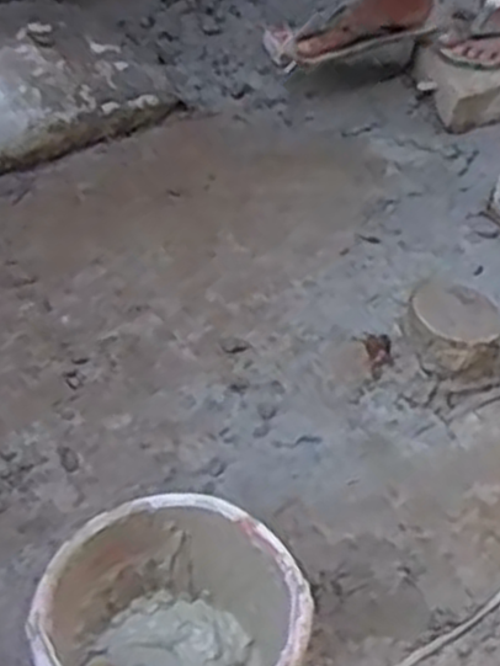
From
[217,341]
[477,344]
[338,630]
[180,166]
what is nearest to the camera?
[338,630]

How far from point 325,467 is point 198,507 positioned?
0.258 meters

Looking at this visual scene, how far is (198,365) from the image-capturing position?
1.279 metres

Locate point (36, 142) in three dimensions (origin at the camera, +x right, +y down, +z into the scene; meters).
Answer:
(-0.341, -0.305, 1.498)

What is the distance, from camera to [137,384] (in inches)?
49.07

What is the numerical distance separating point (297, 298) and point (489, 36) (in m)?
0.649

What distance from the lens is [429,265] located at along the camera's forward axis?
143.2 cm

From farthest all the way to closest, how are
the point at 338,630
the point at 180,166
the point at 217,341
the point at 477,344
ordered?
the point at 180,166, the point at 217,341, the point at 477,344, the point at 338,630

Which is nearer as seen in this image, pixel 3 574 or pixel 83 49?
pixel 3 574

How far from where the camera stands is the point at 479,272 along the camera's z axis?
1423mm

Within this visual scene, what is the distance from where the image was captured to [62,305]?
1.340 metres

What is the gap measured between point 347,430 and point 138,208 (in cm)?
48.4

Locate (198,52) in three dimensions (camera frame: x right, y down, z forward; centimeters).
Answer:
(-9.7, -52.9, 178.1)

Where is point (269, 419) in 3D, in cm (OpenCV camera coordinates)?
(2.2, 10.6, 122.7)

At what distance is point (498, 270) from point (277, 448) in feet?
1.512

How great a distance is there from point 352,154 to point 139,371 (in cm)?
58.0

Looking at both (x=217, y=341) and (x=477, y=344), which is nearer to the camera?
(x=477, y=344)

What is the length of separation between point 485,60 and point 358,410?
74.7 centimetres

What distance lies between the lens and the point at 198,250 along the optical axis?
1.415m

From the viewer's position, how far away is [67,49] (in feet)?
5.054

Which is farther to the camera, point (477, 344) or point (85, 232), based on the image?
point (85, 232)

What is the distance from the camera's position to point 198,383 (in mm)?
1258

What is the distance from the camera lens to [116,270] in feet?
4.590
